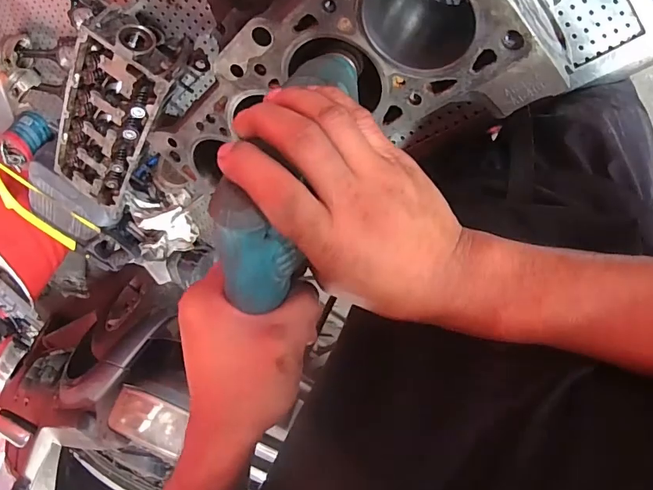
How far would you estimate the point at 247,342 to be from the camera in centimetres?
24.5

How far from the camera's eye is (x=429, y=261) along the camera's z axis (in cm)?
25.0

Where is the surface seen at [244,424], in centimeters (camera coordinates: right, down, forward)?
(-4.5, 9.7, 24.5)

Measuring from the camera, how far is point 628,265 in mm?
236

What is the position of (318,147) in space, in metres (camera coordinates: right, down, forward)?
(-0.004, -0.045, 0.221)

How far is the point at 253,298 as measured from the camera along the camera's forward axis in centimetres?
24.9

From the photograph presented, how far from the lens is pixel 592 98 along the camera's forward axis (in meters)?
0.487

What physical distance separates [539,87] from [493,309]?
14.4 cm

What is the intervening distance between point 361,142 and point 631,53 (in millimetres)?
427

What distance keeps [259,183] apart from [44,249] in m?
1.149

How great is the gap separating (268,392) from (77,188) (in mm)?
799

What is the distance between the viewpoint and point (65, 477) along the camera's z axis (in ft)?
5.927

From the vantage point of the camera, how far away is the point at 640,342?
8.78 inches

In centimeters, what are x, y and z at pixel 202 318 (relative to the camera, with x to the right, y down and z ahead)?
(-6.8, 4.0, 25.5)

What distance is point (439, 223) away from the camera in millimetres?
255

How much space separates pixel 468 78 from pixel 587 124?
24.0 cm

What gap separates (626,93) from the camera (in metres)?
0.493
